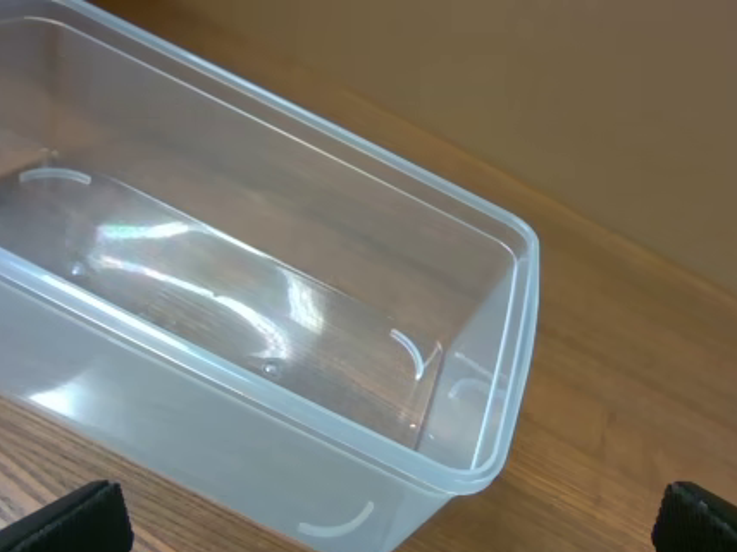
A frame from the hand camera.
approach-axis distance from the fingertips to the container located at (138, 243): 24.0 cm
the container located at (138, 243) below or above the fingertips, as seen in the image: above
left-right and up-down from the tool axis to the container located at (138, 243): 15.3 cm left, then 3.6 cm down
